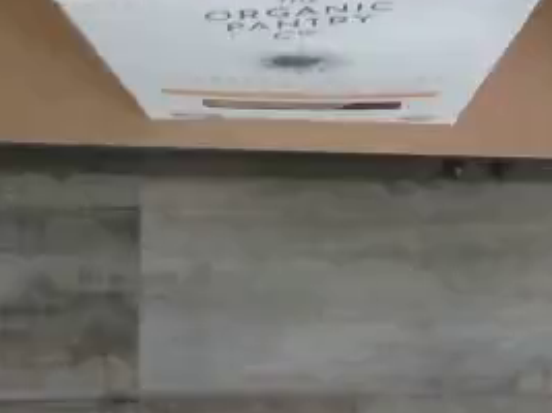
true distance the spot at [451, 209] to the spot at [58, 335]	7 in
depth to the spot at [501, 347]	21 in
the spot at [58, 335] depth estimate	22 in
depth at the spot at [313, 186]	22 in
the spot at [302, 333] camera range	22 in
the spot at [313, 186] ↔ the spot at [501, 347] distance	4 in
camera-to-spot at [373, 292] distance	22 in
the spot at [242, 219] z-depth	22 in
